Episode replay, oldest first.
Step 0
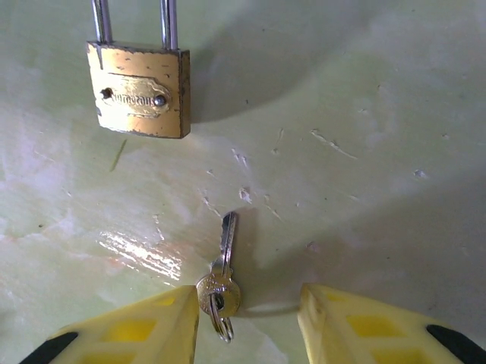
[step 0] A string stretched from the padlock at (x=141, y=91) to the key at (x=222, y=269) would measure 0.060 meters.
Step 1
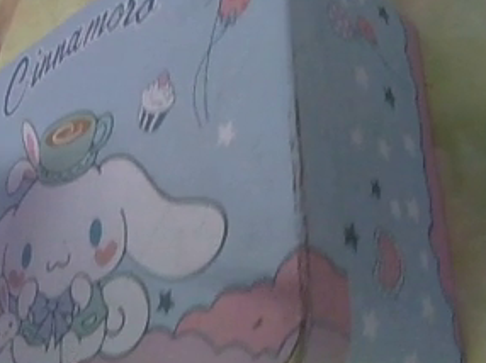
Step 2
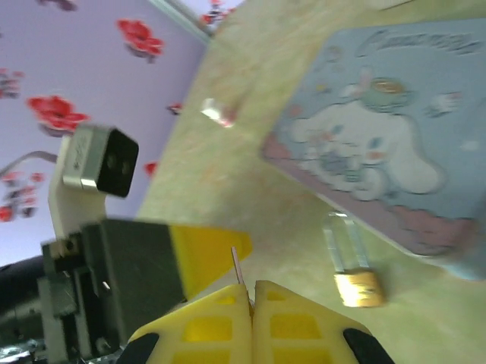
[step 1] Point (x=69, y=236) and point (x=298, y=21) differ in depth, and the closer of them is point (x=298, y=21).
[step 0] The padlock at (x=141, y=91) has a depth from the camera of 0.086 meters.
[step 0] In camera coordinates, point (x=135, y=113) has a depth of 0.089 meters.
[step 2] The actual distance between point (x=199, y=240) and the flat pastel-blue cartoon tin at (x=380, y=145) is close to 0.120 meters.
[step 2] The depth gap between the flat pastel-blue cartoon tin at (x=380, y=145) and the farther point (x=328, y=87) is 0.054 meters.
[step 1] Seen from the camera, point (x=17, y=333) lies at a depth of 0.188 meters.
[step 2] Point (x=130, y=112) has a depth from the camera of 0.728 meters.
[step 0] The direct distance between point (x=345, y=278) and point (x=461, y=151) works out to 0.051 meters.
